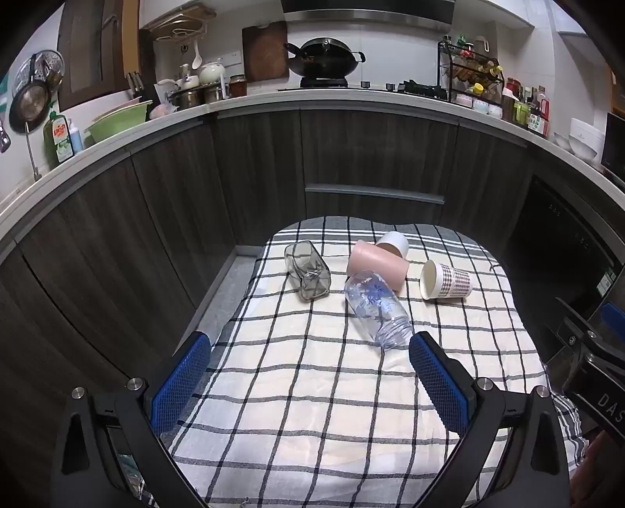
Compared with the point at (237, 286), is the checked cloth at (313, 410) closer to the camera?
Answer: yes
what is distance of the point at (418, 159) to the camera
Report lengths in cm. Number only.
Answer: 79.1
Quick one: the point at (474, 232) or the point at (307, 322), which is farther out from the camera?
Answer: point at (474, 232)
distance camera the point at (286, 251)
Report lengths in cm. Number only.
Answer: 45.3
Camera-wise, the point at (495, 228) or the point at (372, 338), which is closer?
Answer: point at (372, 338)
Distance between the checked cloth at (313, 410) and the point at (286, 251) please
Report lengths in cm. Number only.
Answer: 28.6
